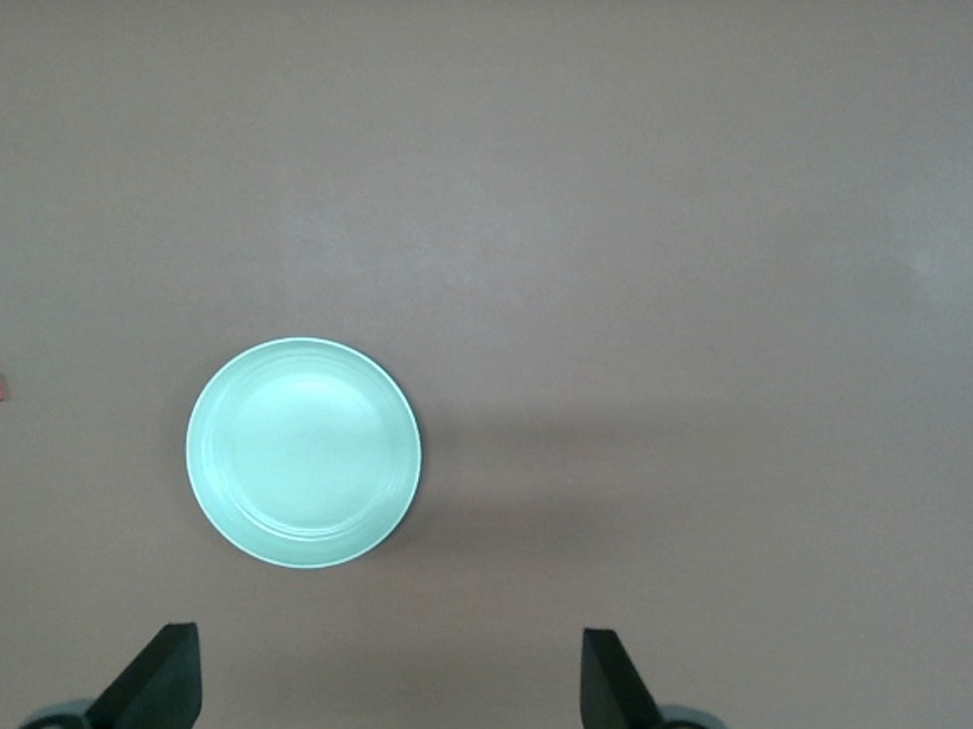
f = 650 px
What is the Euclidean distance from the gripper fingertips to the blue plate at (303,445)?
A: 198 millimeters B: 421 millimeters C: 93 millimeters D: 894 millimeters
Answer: B
